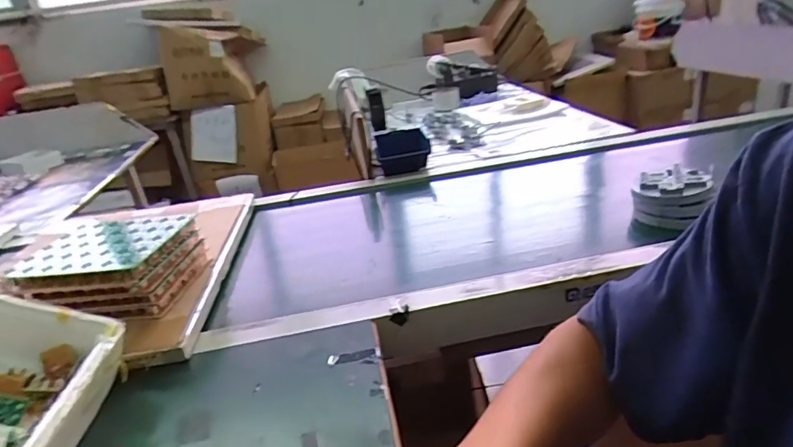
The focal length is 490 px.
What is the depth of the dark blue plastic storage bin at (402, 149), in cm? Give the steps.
Edge pixels: (375, 151), (431, 151)
True size ~ 11.9 cm
Size in the image = 431 - 375 = 56 px
Distance from the camera = focal length * true size / size in the image = 490 * 11.9 / 56 = 104.1 cm
